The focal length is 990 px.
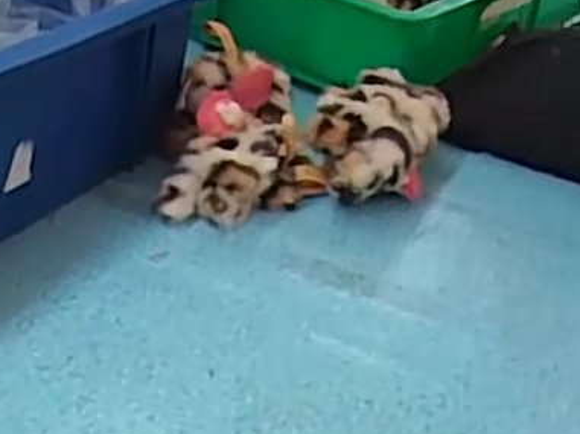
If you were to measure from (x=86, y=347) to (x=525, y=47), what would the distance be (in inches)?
14.29

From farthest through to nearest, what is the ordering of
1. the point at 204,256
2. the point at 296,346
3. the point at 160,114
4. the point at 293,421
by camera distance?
1. the point at 160,114
2. the point at 204,256
3. the point at 296,346
4. the point at 293,421

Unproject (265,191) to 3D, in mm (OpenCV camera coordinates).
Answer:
(-14, -15, 559)

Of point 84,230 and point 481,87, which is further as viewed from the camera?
point 481,87

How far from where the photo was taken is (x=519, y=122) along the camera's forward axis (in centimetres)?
64.0

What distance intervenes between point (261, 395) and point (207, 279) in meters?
0.088

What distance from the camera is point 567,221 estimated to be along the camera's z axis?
0.607 m

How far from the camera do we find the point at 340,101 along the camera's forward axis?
1.963 feet

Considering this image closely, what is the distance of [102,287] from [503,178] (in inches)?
11.28

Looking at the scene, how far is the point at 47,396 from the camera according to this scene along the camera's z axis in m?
0.419

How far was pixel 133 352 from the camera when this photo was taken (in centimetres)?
44.9

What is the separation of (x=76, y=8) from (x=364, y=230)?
0.716 ft

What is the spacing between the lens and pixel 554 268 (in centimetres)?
55.8

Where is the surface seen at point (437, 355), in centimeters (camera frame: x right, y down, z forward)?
(6.9, 6.5, 47.9)

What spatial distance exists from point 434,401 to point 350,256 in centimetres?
11.2

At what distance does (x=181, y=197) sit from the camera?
0.546m

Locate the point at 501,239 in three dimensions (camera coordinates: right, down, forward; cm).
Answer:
(12.1, 1.2, 57.8)

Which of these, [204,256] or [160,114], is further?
[160,114]

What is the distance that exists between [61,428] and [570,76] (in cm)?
40.1

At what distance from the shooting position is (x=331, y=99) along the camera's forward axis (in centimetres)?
60.4

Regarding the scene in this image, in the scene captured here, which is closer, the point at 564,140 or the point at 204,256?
the point at 204,256

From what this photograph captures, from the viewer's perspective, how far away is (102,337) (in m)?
0.454

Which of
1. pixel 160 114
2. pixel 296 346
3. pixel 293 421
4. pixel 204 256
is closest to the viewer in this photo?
pixel 293 421
